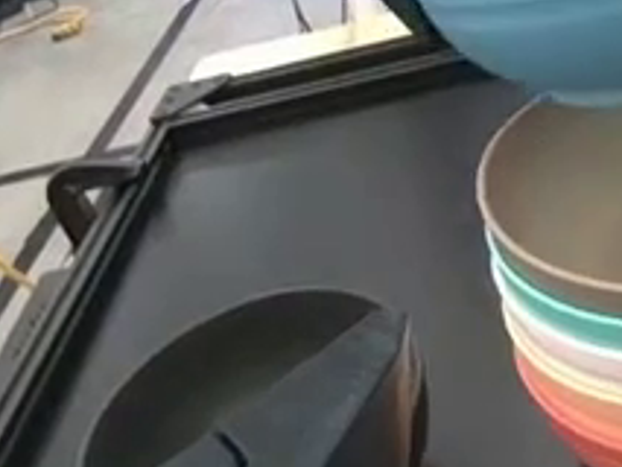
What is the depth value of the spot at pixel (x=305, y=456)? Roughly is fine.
7 centimetres
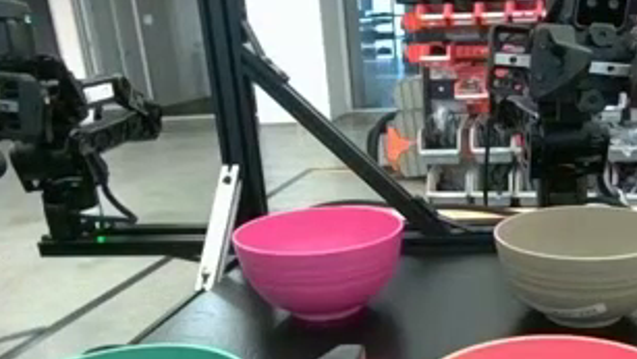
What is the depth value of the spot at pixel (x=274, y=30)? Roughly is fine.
525 centimetres
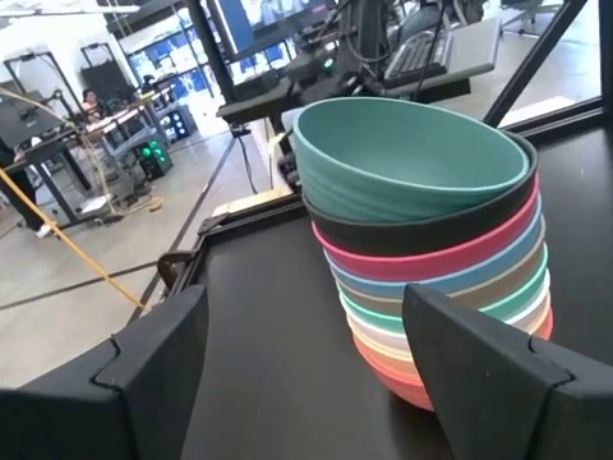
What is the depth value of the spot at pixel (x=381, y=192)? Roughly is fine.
22 centimetres
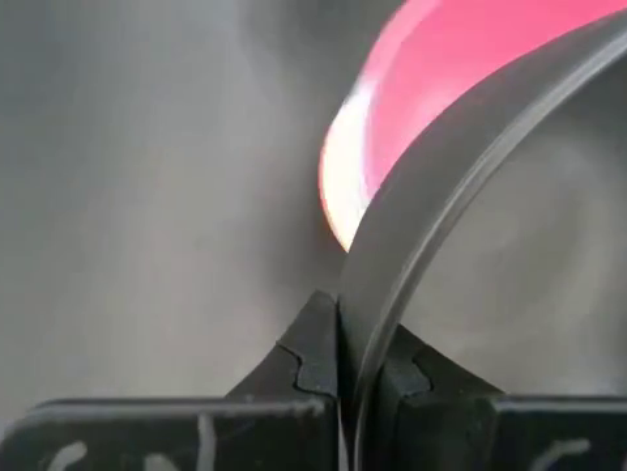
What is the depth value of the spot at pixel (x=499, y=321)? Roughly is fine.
15 centimetres
